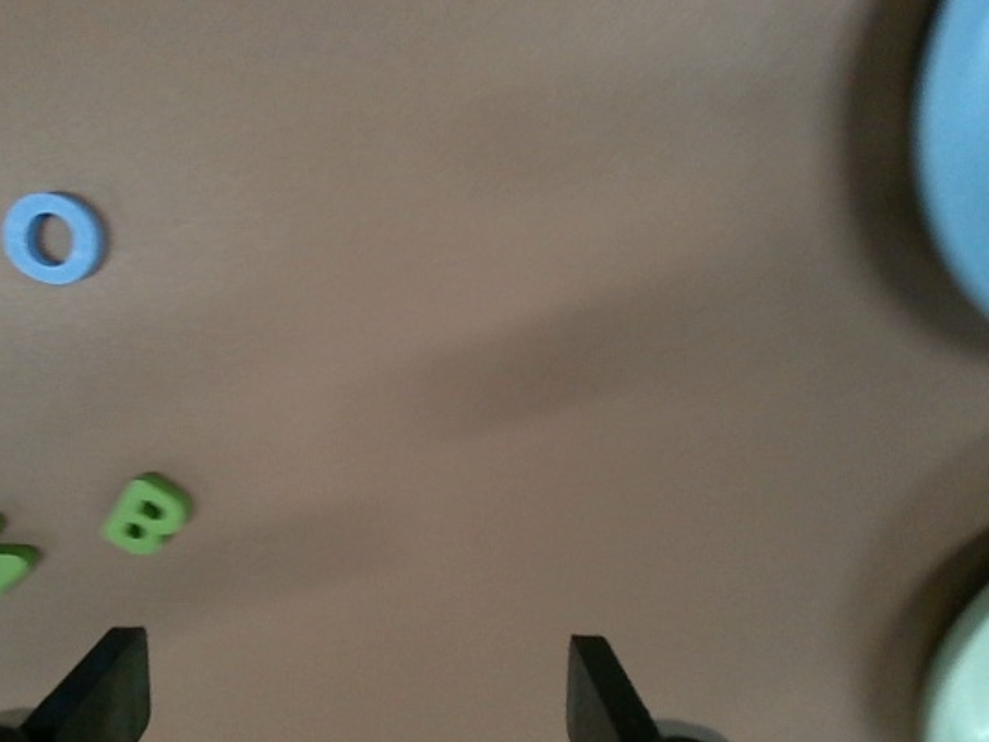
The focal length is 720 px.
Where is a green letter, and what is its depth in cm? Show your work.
Position in the image: (154, 506)
Opposite edges: (120, 497), (175, 534)
Apparent span = sqrt((175 - 120)^2 + (534 - 497)^2) = 66 px
Real span: about 2.7 cm
Distance from the camera = focal length * real span / apparent span = 720 * 2.7 / 66 = 29.5 cm
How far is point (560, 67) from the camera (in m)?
0.25
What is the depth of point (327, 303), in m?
0.27
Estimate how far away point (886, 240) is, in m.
0.27
